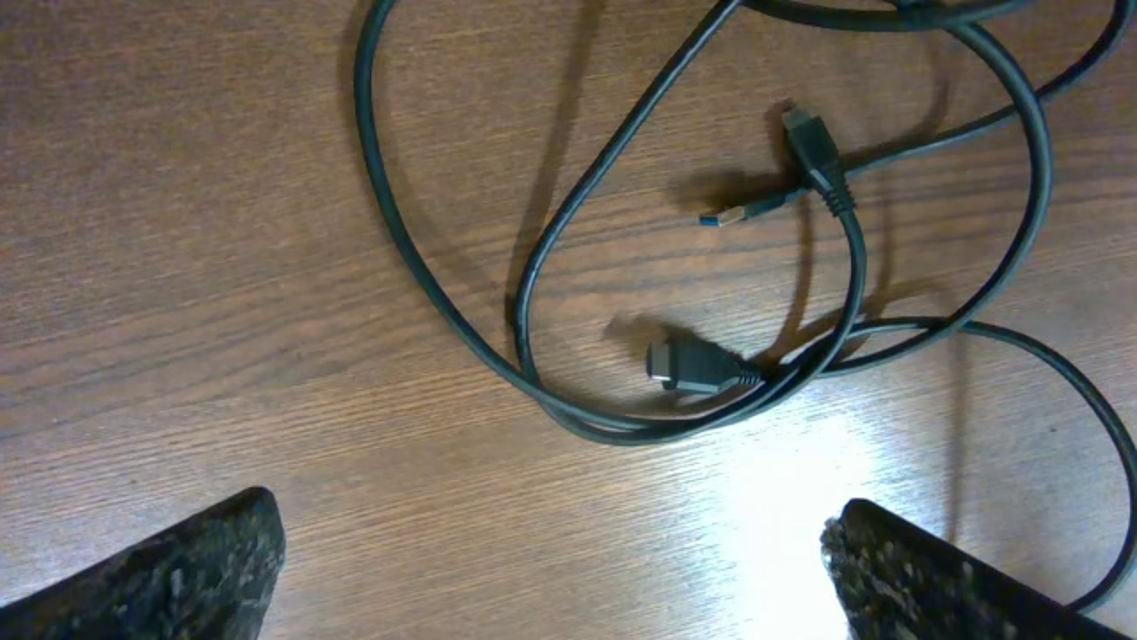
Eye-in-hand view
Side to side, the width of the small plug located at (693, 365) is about 20 millimetres.
